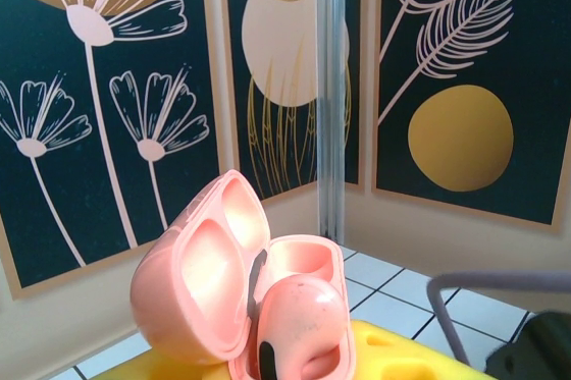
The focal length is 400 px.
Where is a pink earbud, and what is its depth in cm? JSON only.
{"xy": [303, 314], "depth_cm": 6.8}
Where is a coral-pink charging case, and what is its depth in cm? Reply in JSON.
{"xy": [192, 279], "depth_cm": 6.7}
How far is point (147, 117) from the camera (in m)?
0.557
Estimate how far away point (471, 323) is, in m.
0.567
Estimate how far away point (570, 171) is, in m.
0.576
